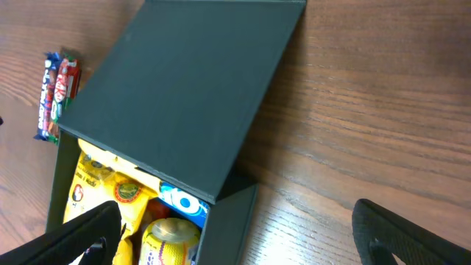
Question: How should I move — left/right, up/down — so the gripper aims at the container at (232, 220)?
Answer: 0cm to the left, 8cm down

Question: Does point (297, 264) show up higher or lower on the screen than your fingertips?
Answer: lower

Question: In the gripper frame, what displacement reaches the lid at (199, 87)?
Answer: 3cm to the left, 2cm up, 13cm forward

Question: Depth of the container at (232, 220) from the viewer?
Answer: about 19cm

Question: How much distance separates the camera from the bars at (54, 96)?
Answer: about 36cm

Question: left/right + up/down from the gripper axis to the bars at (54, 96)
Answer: 27cm to the left, 3cm down

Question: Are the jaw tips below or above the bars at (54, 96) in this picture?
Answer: below

